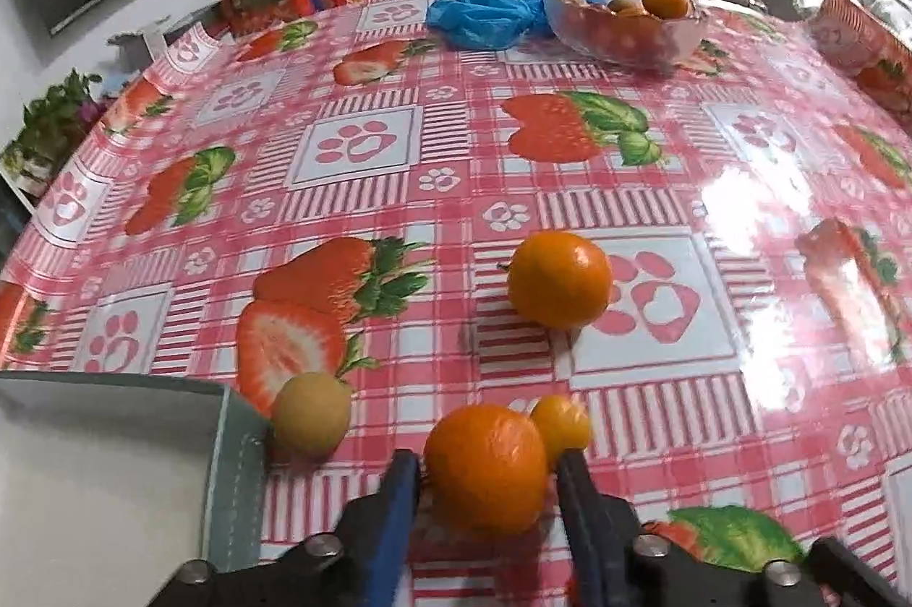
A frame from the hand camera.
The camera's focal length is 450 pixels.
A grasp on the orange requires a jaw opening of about 3.0 centimeters.
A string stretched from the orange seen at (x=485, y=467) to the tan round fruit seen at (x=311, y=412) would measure 6.2 centimeters.
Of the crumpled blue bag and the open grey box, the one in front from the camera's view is the open grey box.
